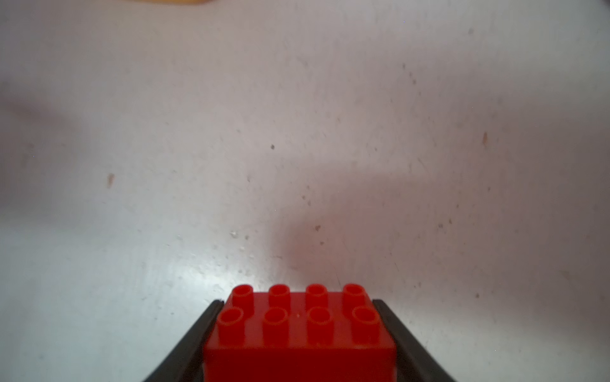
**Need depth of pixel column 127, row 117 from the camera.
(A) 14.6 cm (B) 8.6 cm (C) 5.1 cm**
(A) 14.6 cm

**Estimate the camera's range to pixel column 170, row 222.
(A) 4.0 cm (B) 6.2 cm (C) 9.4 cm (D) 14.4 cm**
(D) 14.4 cm

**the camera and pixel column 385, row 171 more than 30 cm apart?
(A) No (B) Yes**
(A) No

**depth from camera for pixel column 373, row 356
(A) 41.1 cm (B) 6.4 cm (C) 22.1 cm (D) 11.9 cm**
(B) 6.4 cm

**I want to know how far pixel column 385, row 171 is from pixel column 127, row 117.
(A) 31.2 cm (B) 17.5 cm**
(B) 17.5 cm

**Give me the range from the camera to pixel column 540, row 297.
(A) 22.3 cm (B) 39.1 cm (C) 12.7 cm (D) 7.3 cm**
(C) 12.7 cm

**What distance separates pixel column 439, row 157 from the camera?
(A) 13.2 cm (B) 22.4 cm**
(A) 13.2 cm

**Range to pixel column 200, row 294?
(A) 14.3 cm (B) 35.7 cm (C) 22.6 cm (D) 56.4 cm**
(A) 14.3 cm

